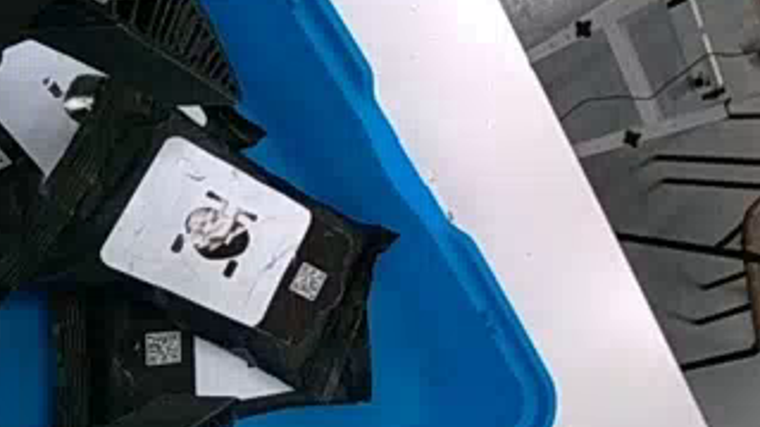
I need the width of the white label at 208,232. about 0.064 meters
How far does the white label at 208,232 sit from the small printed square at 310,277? about 0.049 meters
